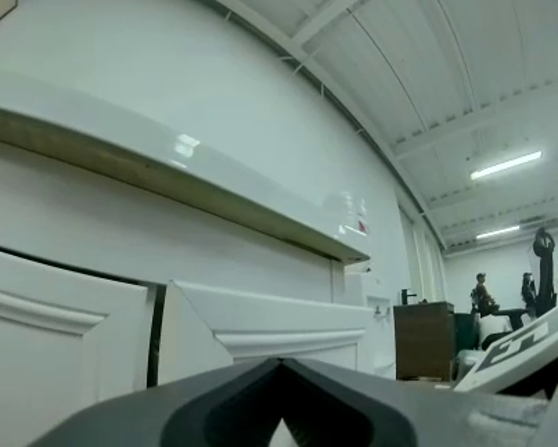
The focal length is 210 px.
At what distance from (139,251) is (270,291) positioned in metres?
0.16

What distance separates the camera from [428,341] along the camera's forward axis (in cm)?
117.0

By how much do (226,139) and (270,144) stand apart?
279 mm

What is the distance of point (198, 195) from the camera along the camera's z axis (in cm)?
21.1

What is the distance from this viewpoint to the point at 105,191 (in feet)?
0.54

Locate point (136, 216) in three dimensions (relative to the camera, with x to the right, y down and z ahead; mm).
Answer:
(-137, -10, 180)

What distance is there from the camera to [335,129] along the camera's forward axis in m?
1.87

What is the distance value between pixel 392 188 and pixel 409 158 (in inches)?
22.66

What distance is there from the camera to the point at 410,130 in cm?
232.7

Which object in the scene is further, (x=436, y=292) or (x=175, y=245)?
(x=436, y=292)

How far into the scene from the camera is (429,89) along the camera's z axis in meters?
1.80

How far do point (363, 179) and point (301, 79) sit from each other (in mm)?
1091

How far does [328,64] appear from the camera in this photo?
1782 mm

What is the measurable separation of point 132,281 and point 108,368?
80 mm

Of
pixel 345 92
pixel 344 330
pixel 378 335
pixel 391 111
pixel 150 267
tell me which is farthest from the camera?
pixel 391 111

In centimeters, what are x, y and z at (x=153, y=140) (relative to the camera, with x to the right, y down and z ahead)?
(-11.2, -7.7, 16.9)

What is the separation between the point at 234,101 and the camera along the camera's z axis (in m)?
1.04

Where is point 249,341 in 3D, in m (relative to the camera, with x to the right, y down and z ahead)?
(-0.021, 0.085, 0.135)

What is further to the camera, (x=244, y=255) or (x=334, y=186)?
(x=334, y=186)

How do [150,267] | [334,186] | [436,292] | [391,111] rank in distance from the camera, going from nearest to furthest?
[150,267] < [334,186] < [391,111] < [436,292]

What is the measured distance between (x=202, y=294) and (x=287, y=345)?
88 mm

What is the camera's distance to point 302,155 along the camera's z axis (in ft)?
4.26

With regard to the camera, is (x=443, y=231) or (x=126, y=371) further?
(x=443, y=231)
